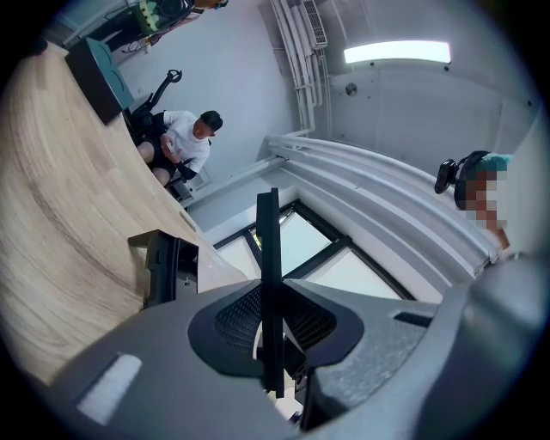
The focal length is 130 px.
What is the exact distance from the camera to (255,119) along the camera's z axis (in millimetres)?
1931

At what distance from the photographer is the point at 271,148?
7.231ft

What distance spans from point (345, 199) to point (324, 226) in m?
0.377

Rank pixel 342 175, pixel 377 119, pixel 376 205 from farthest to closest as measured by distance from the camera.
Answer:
pixel 377 119 > pixel 342 175 > pixel 376 205

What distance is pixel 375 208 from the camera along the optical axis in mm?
1060

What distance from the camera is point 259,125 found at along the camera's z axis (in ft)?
6.641

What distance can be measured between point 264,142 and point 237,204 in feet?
4.486

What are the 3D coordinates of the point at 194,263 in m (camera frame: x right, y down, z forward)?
(-0.169, 0.096, 0.242)

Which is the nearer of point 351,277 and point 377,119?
point 351,277

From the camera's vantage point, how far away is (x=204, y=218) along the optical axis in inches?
66.74

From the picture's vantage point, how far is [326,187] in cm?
152.4

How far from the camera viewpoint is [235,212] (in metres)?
1.596

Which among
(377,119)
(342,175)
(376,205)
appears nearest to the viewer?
(376,205)

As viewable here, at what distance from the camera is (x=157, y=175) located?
0.775 m

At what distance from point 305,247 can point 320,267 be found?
0.402 metres

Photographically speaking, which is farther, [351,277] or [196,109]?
[196,109]

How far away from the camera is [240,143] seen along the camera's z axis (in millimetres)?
2047

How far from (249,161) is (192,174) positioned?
1.444m

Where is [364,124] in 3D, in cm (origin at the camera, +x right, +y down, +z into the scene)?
(145.5, -152.3, 157.6)

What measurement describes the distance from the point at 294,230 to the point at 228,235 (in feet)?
2.893

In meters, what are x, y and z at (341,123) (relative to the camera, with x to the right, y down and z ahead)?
(1.221, -1.737, 1.910)

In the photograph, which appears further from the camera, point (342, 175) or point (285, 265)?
point (285, 265)

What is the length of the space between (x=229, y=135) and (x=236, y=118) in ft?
1.034

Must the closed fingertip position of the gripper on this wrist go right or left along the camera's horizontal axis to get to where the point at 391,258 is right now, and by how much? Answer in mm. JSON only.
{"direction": "right", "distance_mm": 952}

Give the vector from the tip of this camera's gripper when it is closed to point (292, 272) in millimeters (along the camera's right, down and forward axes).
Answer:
(155, 447, 1017)

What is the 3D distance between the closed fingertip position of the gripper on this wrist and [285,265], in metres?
1.435

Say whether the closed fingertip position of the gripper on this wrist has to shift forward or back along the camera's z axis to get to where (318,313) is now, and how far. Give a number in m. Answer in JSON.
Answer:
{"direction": "back", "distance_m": 0.043}
